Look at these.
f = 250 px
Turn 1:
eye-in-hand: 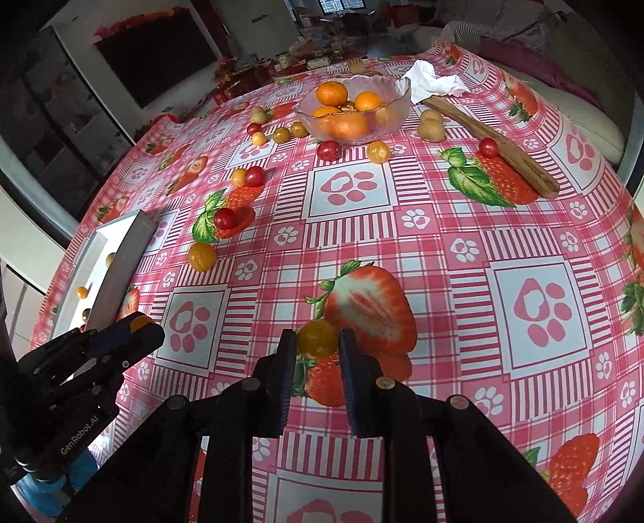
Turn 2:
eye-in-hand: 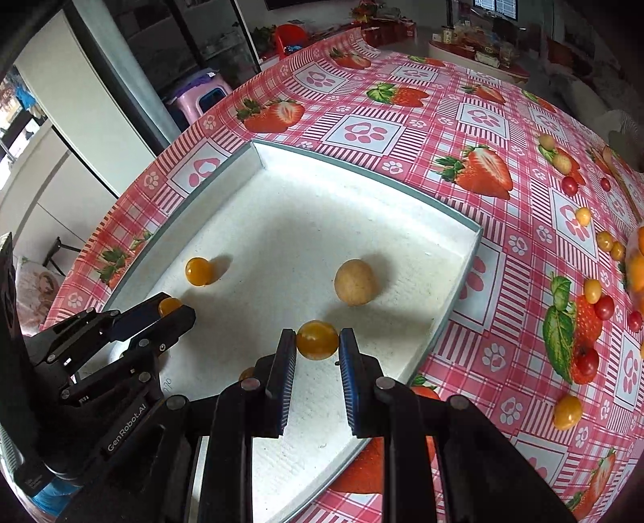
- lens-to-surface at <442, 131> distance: 21.8 centimetres
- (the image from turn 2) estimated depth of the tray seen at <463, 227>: 13.2 centimetres
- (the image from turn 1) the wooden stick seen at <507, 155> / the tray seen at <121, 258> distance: 42.0 centimetres
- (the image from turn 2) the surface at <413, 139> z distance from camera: 21.7 centimetres
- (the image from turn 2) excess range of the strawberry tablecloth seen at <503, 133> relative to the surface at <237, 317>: 4.2 centimetres
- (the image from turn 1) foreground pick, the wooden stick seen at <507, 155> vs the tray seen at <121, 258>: the wooden stick
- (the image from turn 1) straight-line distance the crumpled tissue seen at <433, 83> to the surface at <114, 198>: 65.4 centimetres
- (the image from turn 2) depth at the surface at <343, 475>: 11.2 centimetres
